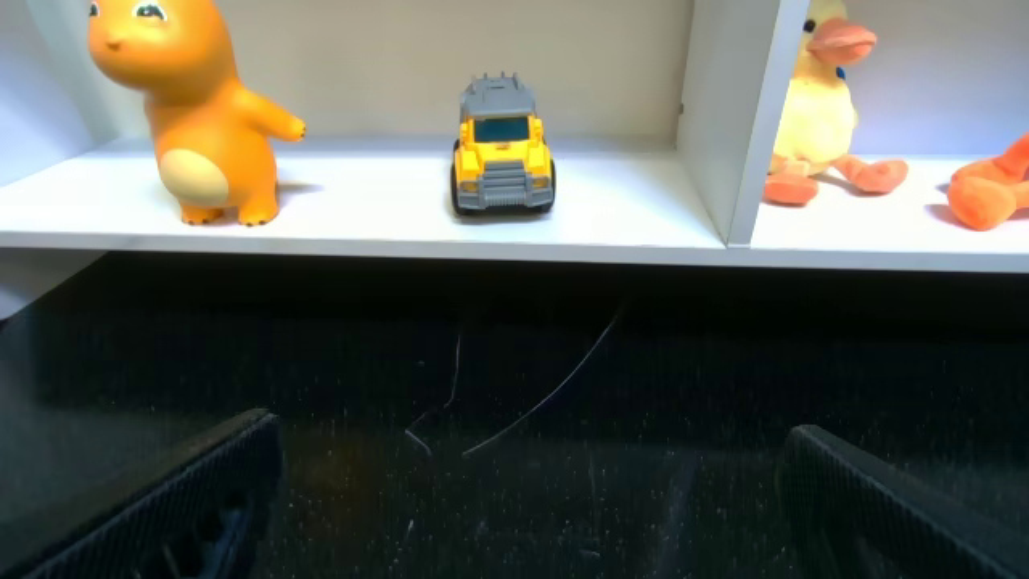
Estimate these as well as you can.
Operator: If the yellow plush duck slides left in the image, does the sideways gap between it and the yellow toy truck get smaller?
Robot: yes
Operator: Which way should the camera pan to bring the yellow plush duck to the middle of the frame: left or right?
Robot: right
